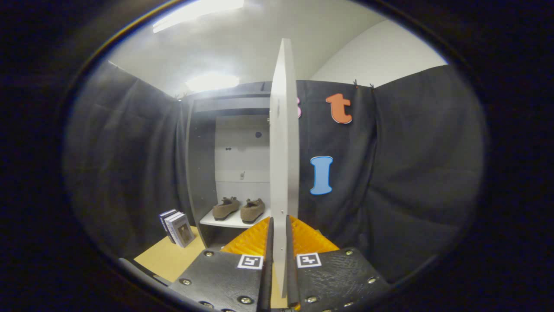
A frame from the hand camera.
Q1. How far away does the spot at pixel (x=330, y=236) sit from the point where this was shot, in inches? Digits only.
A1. 41.2

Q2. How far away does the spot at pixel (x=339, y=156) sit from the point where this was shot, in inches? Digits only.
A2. 39.5

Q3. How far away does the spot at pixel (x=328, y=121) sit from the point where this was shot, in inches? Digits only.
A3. 38.2

